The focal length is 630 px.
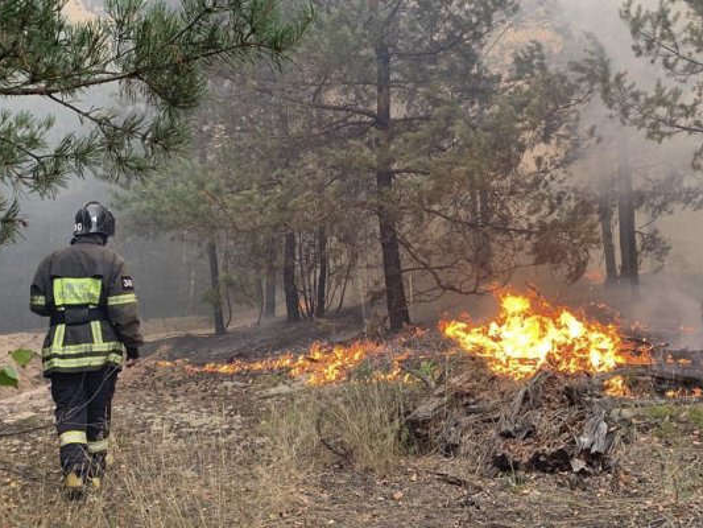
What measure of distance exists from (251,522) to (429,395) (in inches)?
99.0

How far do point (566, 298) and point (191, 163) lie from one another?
31.8 ft

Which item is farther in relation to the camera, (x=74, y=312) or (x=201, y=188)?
(x=201, y=188)

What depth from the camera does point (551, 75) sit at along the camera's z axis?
1328 centimetres

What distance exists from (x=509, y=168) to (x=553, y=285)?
593cm

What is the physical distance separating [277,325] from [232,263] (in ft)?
7.56

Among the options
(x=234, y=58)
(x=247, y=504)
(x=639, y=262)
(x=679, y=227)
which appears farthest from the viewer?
(x=679, y=227)

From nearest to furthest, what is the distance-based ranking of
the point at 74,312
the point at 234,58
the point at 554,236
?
the point at 234,58 → the point at 74,312 → the point at 554,236

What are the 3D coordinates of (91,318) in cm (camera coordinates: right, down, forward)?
(-191, 40, 464)

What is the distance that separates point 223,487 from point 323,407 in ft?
5.09

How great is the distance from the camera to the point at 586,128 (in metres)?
16.9

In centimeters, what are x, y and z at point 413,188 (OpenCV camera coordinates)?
(116, -142, 1168)

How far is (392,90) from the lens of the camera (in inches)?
646

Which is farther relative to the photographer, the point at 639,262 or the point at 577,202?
the point at 639,262

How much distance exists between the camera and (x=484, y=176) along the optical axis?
1171cm

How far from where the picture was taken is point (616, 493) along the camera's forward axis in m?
3.82

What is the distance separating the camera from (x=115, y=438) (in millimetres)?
5660

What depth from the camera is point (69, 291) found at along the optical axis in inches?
182

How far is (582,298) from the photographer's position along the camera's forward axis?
16.0 metres

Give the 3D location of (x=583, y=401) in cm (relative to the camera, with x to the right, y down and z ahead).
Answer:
(185, 110, 495)

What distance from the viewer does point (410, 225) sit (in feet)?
46.2

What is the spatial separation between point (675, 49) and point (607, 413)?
341 inches

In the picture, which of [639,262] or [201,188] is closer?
[201,188]
